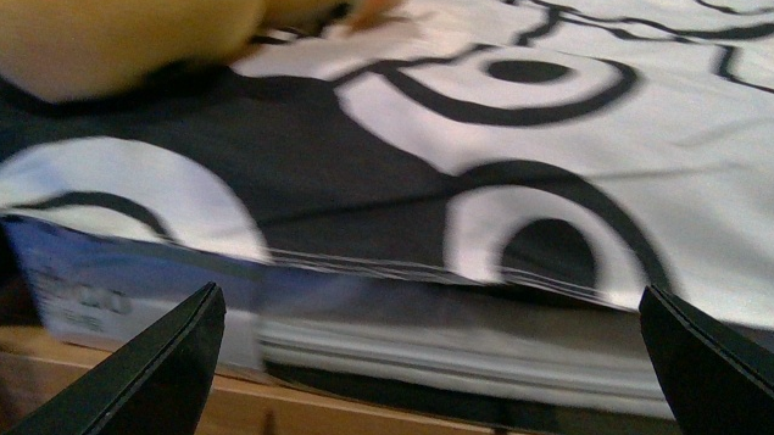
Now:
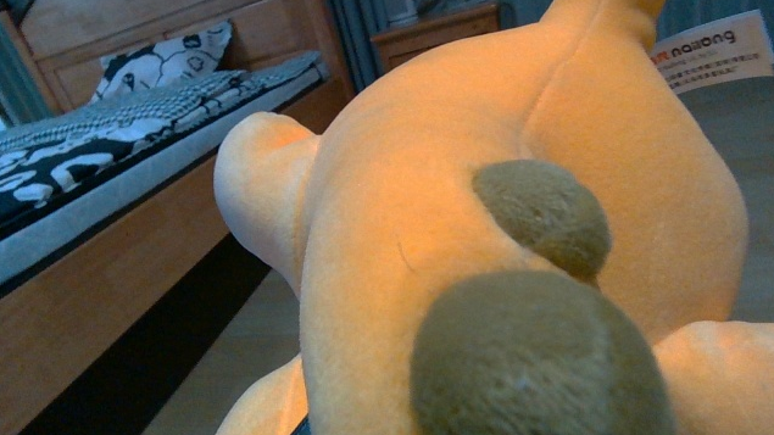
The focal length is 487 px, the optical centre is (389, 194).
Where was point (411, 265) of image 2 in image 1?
moved
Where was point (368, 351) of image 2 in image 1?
moved
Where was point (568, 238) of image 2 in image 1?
moved
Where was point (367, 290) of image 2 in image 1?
moved
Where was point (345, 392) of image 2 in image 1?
moved
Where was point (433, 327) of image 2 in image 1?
moved
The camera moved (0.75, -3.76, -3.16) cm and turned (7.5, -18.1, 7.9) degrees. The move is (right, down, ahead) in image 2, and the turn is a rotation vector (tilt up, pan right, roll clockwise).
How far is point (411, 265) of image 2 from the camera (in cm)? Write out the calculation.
Same point in image 1: it moved, so can't triangulate
Estimated depth: about 6.4 cm
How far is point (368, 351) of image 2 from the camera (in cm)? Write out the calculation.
Same point in image 1: it moved, so can't triangulate
Estimated depth: about 6.1 cm
